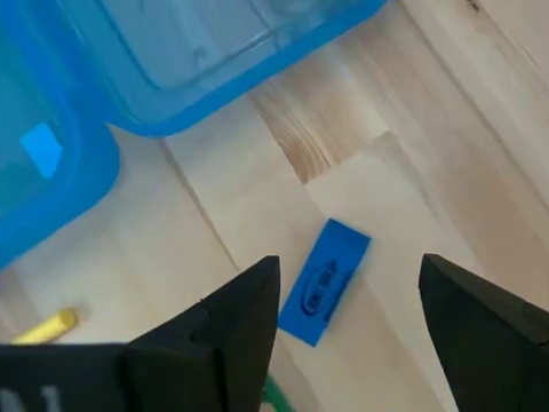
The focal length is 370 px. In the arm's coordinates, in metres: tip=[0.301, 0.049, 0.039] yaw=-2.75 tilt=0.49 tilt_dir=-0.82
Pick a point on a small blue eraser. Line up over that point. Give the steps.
Small blue eraser: at (341, 245)
Spot straight below the gripper: (359, 263)
Gap right in the image ≈ -0.008 m
Gap up in the image ≈ 0.008 m
Image right, in the arm's axes = (cos(yaw), sin(yaw)) = (cos(-2.75), sin(-2.75)) = (-0.924, -0.382)
Image up, in the arm's axes = (-sin(yaw), cos(yaw)) = (0.382, -0.924)
Move = gap right * image right + gap up * image up = -0.008 * (-0.924, -0.382) + 0.008 * (0.382, -0.924) = (0.010, -0.004) m
Goal = tip + move = (0.301, 0.049) + (0.010, -0.004) = (0.311, 0.045) m
Length of the move = sqrt(0.010^2 + (-0.004)^2) = 0.011 m
Lined up already (within 0.02 m)? 0.011 < 0.02, so yes
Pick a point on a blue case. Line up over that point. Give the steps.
Blue case: at (64, 66)
Spot straight below the gripper: (359, 263)
Gap right in the image ≈ -0.117 m
Gap up in the image ≈ 0.080 m
Image right, in the arm's axes = (cos(yaw), sin(yaw)) = (cos(-2.75), sin(-2.75)) = (-0.924, -0.382)
Image up, in the arm's axes = (-sin(yaw), cos(yaw)) = (0.382, -0.924)
Move = gap right * image right + gap up * image up = -0.117 * (-0.924, -0.382) + 0.080 * (0.382, -0.924) = (0.139, -0.029) m
Goal = tip + move = (0.301, 0.049) + (0.139, -0.029) = (0.440, 0.020) m
Length of the move = sqrt(0.139^2 + (-0.029)^2) = 0.142 m
Lined up already (within 0.02 m)? 0.142 >= 0.02, so no
